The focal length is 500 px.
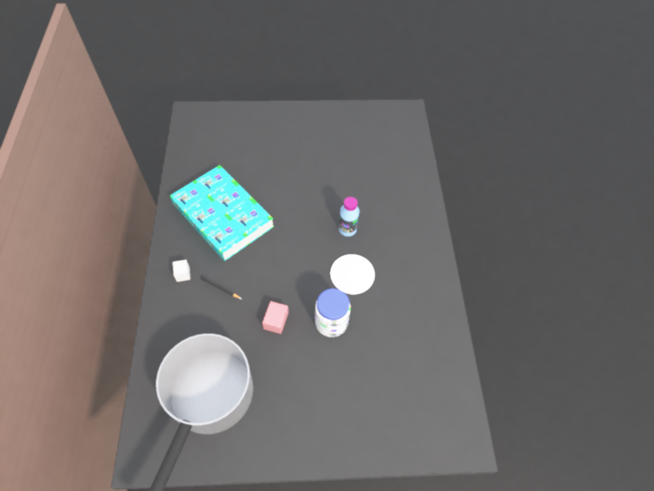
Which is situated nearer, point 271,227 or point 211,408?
point 211,408

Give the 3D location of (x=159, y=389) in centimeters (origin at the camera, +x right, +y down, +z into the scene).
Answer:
(-30.8, 26.6, 92.6)

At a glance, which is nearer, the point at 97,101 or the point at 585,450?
the point at 97,101

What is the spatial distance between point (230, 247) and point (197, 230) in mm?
113

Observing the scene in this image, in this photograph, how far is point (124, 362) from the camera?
1508 mm

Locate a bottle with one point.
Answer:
(349, 217)

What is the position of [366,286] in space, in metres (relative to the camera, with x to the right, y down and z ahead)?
(0.090, 0.092, 1.137)

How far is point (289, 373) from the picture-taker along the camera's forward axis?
3.389 ft

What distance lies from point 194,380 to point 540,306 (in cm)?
135.5

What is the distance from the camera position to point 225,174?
125.3 cm

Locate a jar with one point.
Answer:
(332, 313)

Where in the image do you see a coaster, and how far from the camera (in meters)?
(352,274), 1.152 meters

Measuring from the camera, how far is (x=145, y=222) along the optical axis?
1732 mm

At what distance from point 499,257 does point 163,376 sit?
1.427 metres

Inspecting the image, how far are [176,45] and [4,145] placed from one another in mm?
1819

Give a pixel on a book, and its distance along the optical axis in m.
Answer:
(222, 212), 1.194 m

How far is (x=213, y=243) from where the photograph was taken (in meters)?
1.149

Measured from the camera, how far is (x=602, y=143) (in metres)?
2.292

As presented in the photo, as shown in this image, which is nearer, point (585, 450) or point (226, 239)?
point (226, 239)

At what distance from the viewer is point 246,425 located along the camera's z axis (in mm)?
978

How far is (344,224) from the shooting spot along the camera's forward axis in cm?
117.1
